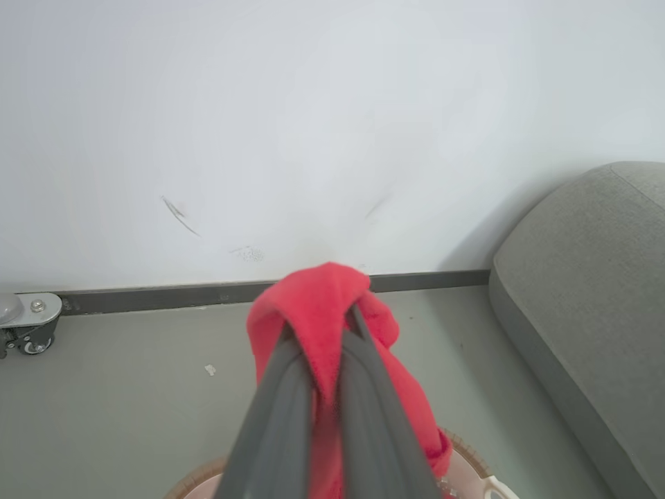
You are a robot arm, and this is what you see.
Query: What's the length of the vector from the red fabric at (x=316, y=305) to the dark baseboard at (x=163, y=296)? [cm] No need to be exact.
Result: 50 cm
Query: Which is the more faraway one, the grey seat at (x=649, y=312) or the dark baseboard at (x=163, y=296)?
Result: The dark baseboard
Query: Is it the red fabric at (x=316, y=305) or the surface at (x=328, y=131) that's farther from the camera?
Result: The surface at (x=328, y=131)
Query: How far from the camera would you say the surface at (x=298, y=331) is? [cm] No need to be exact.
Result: 8 cm
